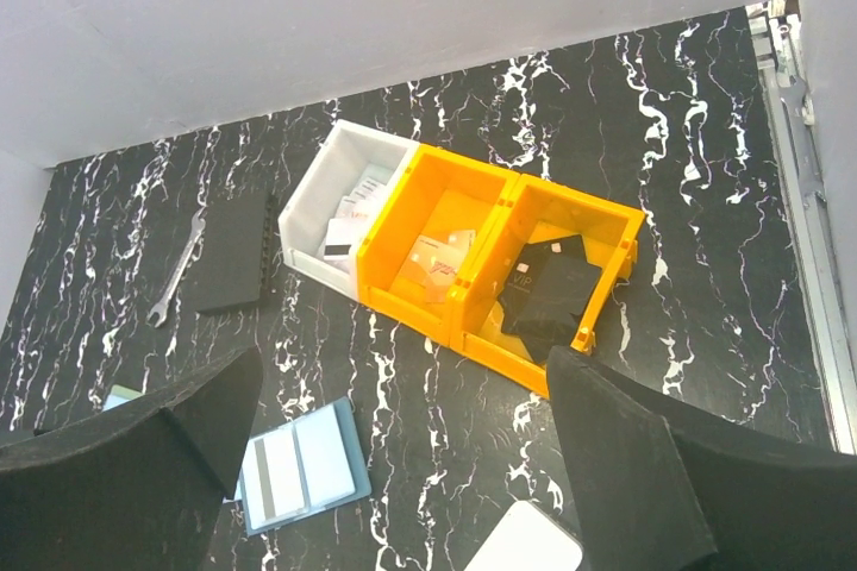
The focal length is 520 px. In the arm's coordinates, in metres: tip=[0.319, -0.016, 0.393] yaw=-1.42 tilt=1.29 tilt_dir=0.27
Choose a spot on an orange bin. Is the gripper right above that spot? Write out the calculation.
Orange bin: at (548, 213)
Where the gripper would land: (558, 458)
Offset right in the image ≈ 0.022 m
Offset up in the image ≈ 0.234 m
Image right, in the arm's axes = (cos(yaw), sin(yaw)) = (cos(-1.42), sin(-1.42)) = (0.150, -0.989)
Image up, in the arm's axes = (-sin(yaw), cos(yaw)) = (0.989, 0.150)
Move = offset right · image right + offset up · image up = 0.022 · (0.150, -0.989) + 0.234 · (0.989, 0.150) = (0.235, 0.013) m
Goal = tip + move = (0.319, -0.016) + (0.235, 0.013) = (0.554, -0.003) m
Length of the move = √(0.235² + 0.013²) = 0.235 m
Lined up (within 0.02 m)? 0.235 ≥ 0.02, so no
